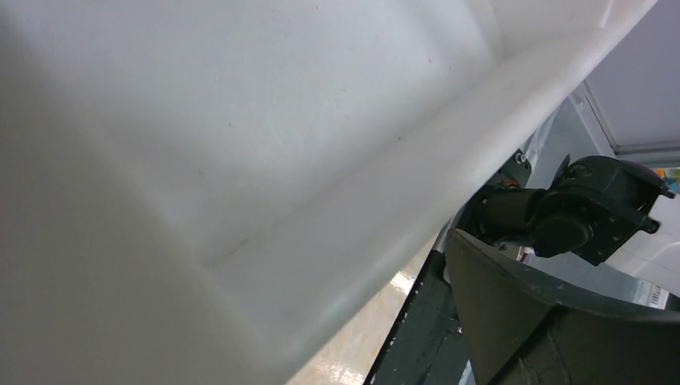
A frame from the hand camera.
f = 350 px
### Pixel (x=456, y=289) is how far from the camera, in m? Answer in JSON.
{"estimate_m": 0.133}

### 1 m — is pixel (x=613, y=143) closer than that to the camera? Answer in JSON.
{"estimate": true}

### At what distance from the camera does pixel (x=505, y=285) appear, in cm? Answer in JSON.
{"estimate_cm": 9.2}

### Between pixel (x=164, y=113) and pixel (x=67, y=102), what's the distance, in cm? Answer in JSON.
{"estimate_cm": 3.7}

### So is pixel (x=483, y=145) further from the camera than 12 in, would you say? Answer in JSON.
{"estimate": false}

